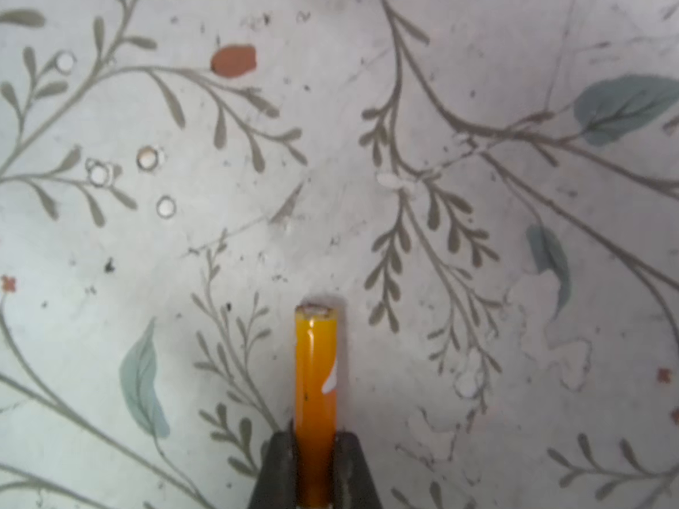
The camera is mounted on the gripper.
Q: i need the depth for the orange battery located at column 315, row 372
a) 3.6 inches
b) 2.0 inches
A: a
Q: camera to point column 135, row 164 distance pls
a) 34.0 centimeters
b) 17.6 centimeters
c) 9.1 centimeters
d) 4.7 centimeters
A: c
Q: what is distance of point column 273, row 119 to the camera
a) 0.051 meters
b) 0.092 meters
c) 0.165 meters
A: b
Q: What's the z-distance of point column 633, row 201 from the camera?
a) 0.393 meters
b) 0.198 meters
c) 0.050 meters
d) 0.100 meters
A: d
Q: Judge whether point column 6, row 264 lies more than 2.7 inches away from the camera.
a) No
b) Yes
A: b
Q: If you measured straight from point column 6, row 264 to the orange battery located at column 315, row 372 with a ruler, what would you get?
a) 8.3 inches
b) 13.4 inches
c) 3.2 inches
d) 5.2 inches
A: c
